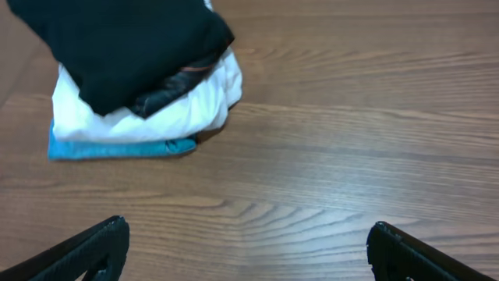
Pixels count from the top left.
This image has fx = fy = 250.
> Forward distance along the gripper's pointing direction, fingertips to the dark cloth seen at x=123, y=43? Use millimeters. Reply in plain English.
The dark cloth seen at x=123, y=43 lies ahead of the gripper tips, along the gripper axis, by 273mm.
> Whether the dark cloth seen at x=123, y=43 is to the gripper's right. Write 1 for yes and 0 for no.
0
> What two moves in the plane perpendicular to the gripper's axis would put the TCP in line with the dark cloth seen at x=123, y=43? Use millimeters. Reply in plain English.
In gripper coordinates, pointing the fingers straight at the dark cloth seen at x=123, y=43 calls for a shift of 162mm to the left and 43mm up.
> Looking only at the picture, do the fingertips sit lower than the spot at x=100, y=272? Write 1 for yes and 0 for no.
0.
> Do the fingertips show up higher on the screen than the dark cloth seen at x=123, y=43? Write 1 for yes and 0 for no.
0.
